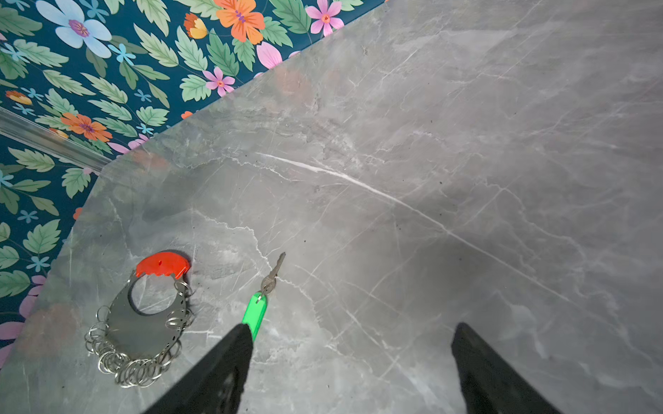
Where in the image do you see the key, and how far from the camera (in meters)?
(256,313), 0.234 meters

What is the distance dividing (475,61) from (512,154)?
0.348 feet

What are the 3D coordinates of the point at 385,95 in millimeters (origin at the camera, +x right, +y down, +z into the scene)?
(61, -117, 258)

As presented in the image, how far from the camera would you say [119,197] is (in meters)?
0.526

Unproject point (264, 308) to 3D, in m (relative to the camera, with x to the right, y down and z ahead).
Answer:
(-0.062, 0.090, 0.233)

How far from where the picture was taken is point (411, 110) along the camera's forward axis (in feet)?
0.763

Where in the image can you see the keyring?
(147, 325)

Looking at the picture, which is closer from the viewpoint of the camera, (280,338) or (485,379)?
(485,379)

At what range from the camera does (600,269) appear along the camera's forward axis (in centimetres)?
12.5

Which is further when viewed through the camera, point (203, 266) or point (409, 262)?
point (203, 266)

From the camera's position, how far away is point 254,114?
38.6 centimetres

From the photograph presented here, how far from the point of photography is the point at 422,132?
8.53 inches

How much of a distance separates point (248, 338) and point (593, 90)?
0.871ft

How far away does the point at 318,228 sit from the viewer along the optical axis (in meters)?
0.237

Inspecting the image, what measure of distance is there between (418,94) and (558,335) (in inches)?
8.35

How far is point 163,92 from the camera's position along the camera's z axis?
51.5 cm

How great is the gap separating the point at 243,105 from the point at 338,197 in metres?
0.285

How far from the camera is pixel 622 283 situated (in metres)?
0.118

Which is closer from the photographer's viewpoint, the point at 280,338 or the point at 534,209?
the point at 534,209
